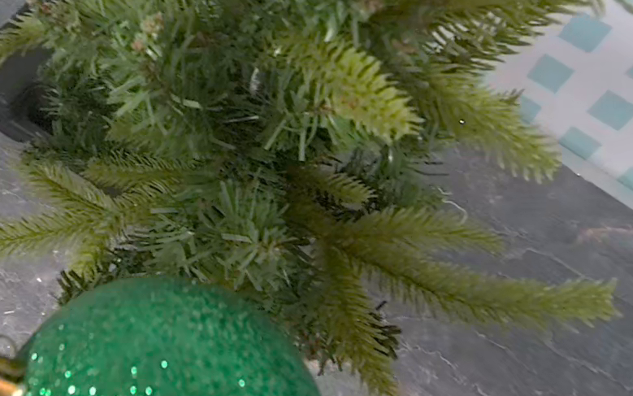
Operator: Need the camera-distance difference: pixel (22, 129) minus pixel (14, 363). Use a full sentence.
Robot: Measured from the camera, pixel (22, 129) sits behind pixel (14, 363) by 38.8 cm.
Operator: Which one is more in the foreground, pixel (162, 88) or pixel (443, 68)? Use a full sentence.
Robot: When pixel (162, 88) and pixel (443, 68) are compared by distance to the camera, the closer is pixel (162, 88).
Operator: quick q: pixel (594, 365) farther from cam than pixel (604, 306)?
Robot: Yes.
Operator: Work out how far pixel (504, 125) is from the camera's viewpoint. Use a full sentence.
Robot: Pixel (504, 125) sits 19.6 cm from the camera.
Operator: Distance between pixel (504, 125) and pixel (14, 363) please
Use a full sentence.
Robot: Measured in 3D, the distance from pixel (504, 125) to pixel (14, 363) is 16.5 cm.
